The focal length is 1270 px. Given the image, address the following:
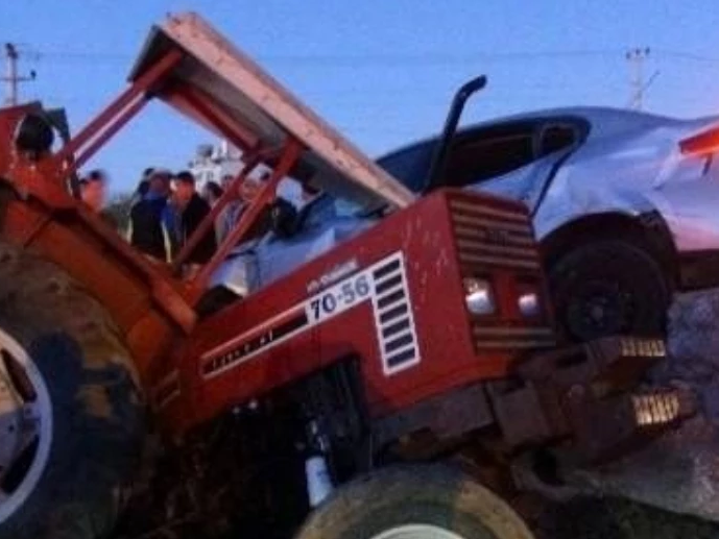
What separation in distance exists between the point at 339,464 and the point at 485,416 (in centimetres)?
72

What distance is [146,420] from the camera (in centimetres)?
464

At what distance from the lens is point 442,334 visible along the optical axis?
4.41m

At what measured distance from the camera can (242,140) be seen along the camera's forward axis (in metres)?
5.71

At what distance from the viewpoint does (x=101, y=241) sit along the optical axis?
5.03 meters

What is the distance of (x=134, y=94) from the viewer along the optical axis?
5096mm

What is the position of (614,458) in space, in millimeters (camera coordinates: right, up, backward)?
(933, -692, -4642)

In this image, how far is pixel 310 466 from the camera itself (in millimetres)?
4668

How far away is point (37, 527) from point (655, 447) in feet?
8.25

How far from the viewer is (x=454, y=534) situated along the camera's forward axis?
3.95 m

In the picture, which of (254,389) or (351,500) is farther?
(254,389)

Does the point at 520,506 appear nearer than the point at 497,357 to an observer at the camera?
No

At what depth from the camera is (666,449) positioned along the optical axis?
5302 mm

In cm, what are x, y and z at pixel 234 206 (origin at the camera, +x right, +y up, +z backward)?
(-68, 34, -690)

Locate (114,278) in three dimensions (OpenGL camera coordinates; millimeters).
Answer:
(-965, -37, -5015)

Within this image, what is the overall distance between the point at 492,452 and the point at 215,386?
1086mm

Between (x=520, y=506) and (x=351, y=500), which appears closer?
(x=351, y=500)

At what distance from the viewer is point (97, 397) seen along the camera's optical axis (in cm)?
448

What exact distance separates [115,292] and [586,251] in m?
3.34

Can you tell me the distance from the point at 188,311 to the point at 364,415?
878 mm

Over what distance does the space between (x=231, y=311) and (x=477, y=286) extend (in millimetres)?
998
